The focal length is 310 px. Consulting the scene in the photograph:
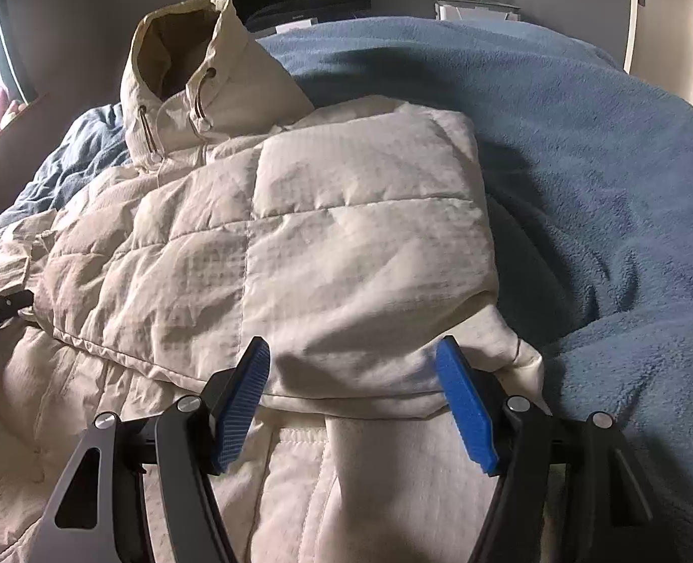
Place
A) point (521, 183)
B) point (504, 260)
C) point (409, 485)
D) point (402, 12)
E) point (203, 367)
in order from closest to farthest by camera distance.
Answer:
point (409, 485)
point (203, 367)
point (504, 260)
point (521, 183)
point (402, 12)

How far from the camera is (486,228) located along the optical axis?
149 mm

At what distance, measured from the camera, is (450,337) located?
0.353ft

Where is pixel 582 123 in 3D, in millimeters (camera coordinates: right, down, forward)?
(229, -150, 207)

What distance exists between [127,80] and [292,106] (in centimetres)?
24.8

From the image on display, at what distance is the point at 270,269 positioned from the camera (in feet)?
0.530

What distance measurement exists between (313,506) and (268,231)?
14.2cm

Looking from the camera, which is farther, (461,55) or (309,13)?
(309,13)

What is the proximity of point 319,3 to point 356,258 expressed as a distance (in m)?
1.537

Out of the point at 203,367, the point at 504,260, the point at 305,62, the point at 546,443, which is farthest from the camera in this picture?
the point at 305,62

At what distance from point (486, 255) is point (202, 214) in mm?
180

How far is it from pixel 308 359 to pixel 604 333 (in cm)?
14.1

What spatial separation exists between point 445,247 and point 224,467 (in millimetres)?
126

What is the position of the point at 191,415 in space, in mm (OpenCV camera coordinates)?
(-40, 35, 69)

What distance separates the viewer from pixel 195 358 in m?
0.144

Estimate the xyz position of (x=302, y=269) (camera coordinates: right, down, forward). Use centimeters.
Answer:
(-2.2, -0.6, 15.6)

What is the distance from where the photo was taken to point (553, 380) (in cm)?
10.5

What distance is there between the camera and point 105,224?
9.02 inches

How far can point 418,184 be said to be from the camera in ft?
0.549

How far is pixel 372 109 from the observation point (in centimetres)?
25.9

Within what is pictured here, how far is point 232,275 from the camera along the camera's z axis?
0.545 feet

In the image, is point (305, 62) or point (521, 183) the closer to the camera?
point (521, 183)

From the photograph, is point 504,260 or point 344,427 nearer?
point 344,427
